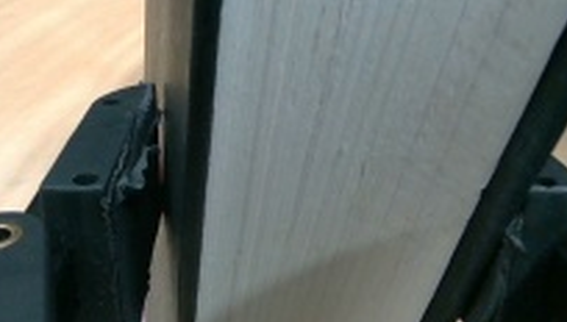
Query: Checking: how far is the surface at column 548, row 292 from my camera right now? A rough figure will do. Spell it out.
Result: Eight centimetres.
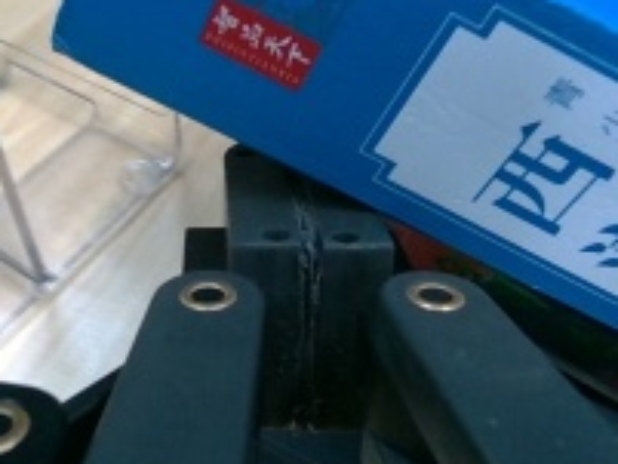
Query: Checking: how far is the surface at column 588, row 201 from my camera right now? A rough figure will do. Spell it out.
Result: Nine centimetres.
